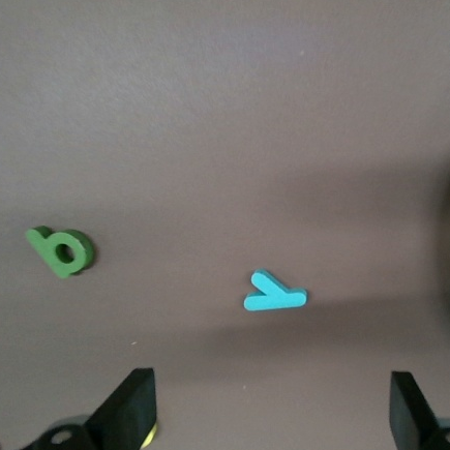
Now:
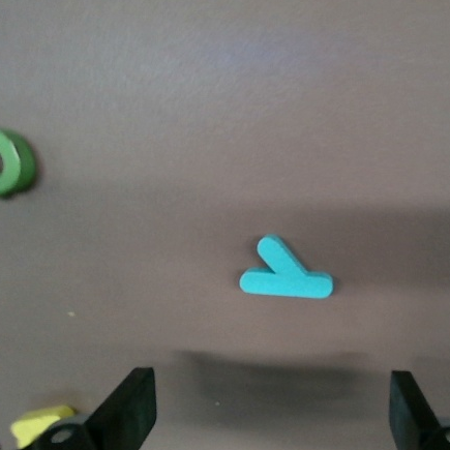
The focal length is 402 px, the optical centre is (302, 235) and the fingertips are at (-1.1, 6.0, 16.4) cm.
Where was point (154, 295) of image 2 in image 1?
[187, 322]
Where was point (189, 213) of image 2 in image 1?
[202, 264]
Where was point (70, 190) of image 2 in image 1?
[119, 262]
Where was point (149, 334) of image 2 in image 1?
[188, 348]
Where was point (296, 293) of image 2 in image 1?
[282, 305]
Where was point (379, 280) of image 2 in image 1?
[337, 287]
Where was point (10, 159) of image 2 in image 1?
[78, 250]
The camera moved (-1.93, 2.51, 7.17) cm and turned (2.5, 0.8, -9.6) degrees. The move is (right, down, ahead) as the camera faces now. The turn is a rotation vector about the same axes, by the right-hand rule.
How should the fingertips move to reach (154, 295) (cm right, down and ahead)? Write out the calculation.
In image 1: (187, 322)
Lens distortion: small
With the camera's turn undone = (187, 322) rotated by (-2.5, -0.8, 9.6) degrees = (165, 320)
Shift in y = 320 - 295 = 25 px
Pixels from centre = 320 - 235 = 85 px
Depth = (focal length · move down - pixels from centre · move ahead) / shift = (402 · 2.51 - 85 · 7.17) / 25 = (1009.02 - 609.45) / 25 = 399.57 / 25 = 16.0 cm
Right of the camera = (x - centre x) · depth / focal length = (154 - 302) · 16.0 / 402 = -5.9 cm
Down from the camera = (y - centre y) · depth / focal length = (295 - 235) · 16.0 / 402 = 2.4 cm
Offset = (right, down, depth) - fingertips = (-5.9, 2.4, 16.0) - (-1.1, 6.0, 16.4) = (-4.8, -3.6, -0.4) cm
Between the fingers? no
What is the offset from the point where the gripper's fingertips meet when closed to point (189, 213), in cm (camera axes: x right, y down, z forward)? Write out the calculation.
In image 1: (202, 264)
Lens distortion: small
With the camera's turn undone = (202, 264) rotated by (-2.5, -0.8, 9.6) degrees = (191, 264)
Shift in y = 264 - 213 = 51 px
Pixels from centre = 264 - 235 = 29 px
Depth = (focal length · move down - pixels from centre · move ahead) / shift = (402 · 2.51 - 29 · 7.17) / 51 = (1009.02 - 207.93) / 51 = 801.09 / 51 = 15.7 cm
Right of the camera = (x - centre x) · depth / focal length = (189 - 302) · 15.7 / 402 = -4.4 cm
Down from the camera = (y - centre y) · depth / focal length = (213 - 235) · 15.7 / 402 = -0.9 cm
Offset = (right, down, depth) - fingertips = (-4.4, -0.9, 15.7) - (-1.1, 6.0, 16.4) = (-3.3, -6.9, -0.7) cm
Between the fingers? no
